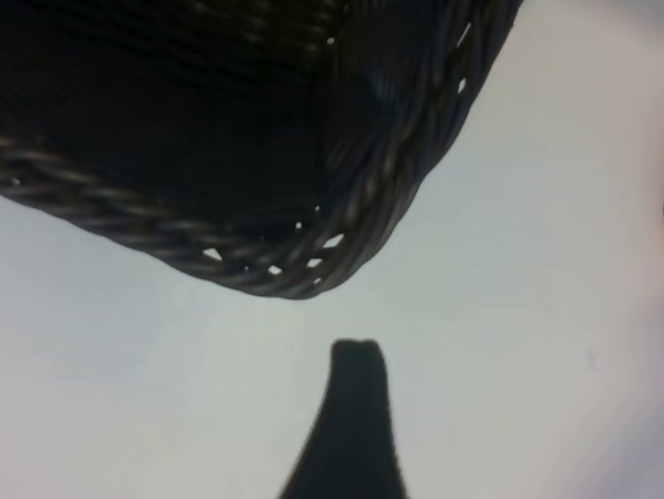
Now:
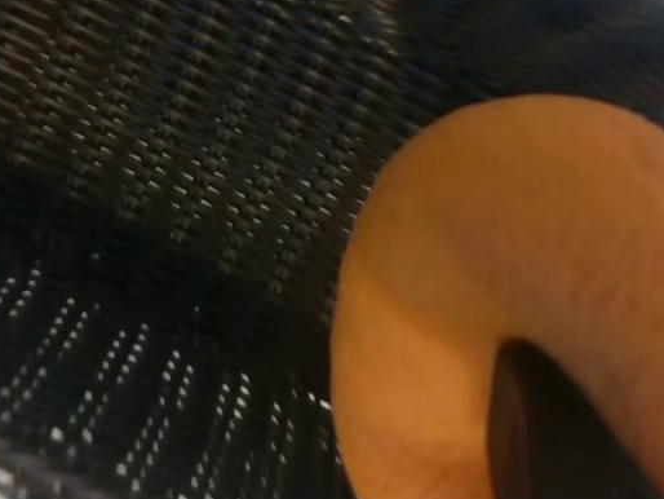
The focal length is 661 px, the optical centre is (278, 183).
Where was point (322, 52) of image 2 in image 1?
out of view
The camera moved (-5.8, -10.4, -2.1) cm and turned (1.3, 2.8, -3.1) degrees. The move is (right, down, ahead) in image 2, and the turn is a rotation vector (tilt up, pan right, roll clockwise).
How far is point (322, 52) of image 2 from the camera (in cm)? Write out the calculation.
Match in image 1: out of view, so can't triangulate
Depth ≈ 30.7 cm
